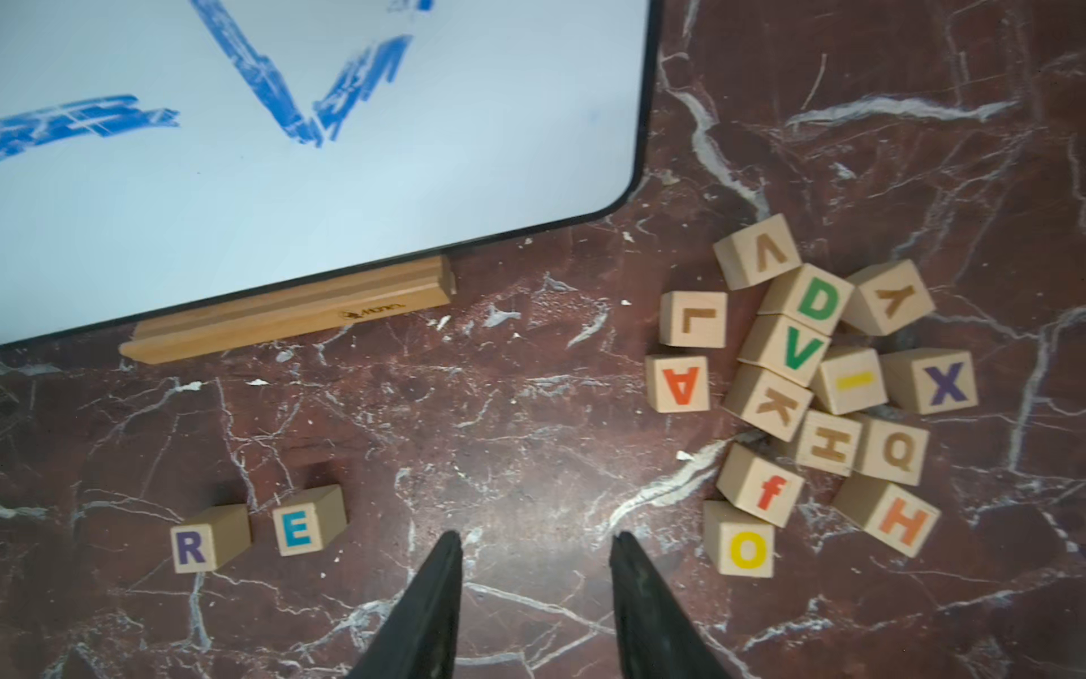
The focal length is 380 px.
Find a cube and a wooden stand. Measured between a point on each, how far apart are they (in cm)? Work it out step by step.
Cube: at (755, 253), depth ~ 21.6 cm
Wooden stand: at (401, 288), depth ~ 20.3 cm
Gap across the image ~ 19.7 cm
Depth gap = 21.6 - 20.3 = 1.3 cm
Total distance = sqrt(gap across the image**2 + depth gap**2) = sqrt(19.7**2 + 1.3**2) = 19.7 cm
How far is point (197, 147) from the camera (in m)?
0.14
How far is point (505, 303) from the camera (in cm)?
26.0
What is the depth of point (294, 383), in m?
0.27
